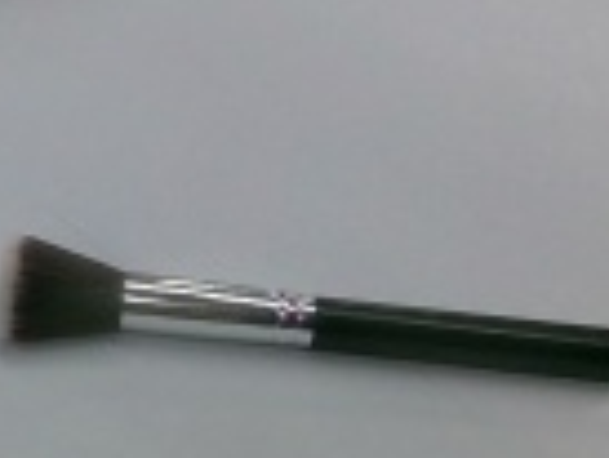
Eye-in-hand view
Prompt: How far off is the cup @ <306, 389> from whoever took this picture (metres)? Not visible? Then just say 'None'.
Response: None

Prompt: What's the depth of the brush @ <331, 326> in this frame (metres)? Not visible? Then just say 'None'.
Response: 0.241 m.

